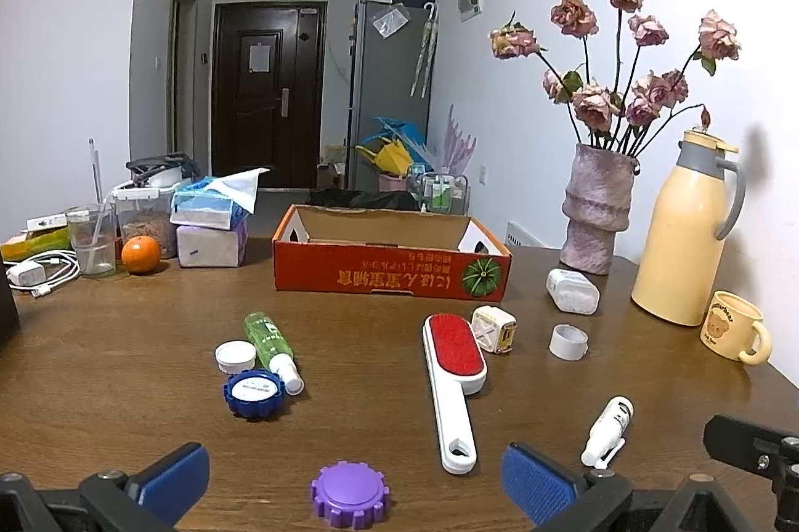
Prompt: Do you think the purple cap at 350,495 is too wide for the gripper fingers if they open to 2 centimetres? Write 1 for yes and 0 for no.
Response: 1

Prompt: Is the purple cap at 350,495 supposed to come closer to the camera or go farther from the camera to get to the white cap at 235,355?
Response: Farther.

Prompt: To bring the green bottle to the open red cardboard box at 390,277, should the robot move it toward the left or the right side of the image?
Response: Right.

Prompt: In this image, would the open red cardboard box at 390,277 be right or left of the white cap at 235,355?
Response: Right.

